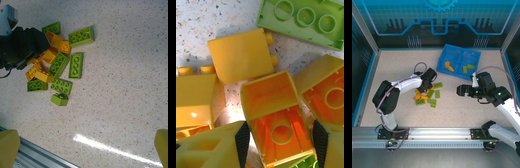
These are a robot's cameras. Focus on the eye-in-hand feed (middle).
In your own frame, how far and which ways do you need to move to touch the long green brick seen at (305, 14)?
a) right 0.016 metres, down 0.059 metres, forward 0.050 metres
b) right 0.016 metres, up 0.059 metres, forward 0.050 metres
b
